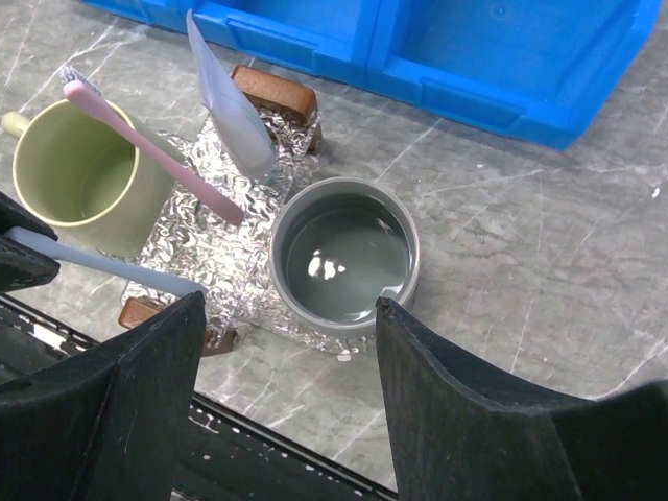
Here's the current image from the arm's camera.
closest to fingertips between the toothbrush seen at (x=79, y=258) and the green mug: the toothbrush
